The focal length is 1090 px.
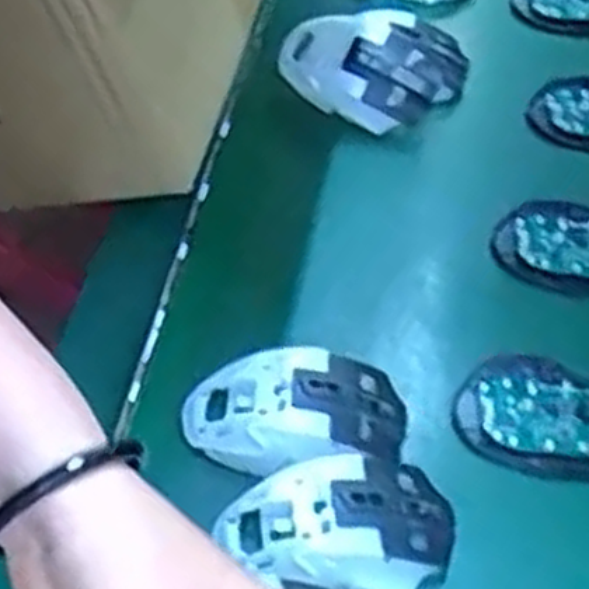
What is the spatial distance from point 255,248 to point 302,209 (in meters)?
0.04

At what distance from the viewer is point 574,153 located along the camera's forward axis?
0.76 metres

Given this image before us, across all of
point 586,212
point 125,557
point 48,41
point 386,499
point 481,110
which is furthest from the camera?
point 481,110

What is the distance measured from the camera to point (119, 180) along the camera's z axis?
0.68 m

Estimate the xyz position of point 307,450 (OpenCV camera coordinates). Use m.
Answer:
(0.006, 0.080, 0.559)

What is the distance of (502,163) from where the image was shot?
2.471ft

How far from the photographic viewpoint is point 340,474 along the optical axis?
544 millimetres

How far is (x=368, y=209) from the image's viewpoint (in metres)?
0.70

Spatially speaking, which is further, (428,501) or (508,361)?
(508,361)

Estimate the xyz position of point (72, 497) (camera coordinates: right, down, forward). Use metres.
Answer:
(-0.068, 0.062, 0.330)

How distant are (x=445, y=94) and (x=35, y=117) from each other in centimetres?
28.9

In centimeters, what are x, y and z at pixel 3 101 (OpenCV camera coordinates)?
(-17.6, -11.7, 64.5)

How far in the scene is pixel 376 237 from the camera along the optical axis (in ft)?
2.26

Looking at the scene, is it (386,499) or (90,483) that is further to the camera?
(386,499)

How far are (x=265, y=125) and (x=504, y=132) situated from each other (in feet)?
0.55

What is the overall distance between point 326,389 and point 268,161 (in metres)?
0.23

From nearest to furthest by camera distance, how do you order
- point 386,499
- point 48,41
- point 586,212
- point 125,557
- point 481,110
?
point 125,557 → point 386,499 → point 48,41 → point 586,212 → point 481,110

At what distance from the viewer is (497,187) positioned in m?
0.72

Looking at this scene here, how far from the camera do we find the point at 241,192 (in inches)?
29.64

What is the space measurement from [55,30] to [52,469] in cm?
33.9

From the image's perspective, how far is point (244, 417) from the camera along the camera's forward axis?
1.873 ft

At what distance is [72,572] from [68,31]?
1.177 ft

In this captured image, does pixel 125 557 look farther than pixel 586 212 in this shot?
No
